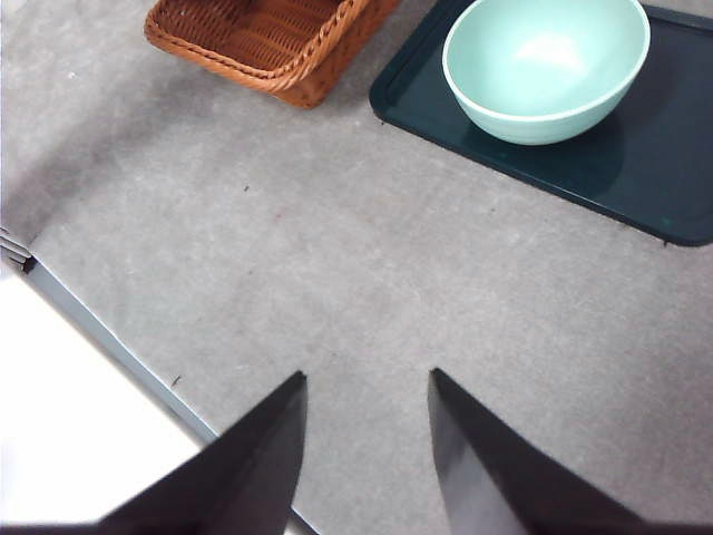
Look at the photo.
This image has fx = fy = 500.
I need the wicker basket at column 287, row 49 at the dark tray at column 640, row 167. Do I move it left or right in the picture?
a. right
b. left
a

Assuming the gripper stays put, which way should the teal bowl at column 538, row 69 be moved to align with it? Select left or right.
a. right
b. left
b

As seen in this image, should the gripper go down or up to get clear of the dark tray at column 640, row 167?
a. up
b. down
b

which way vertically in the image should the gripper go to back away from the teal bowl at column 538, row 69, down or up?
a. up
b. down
b

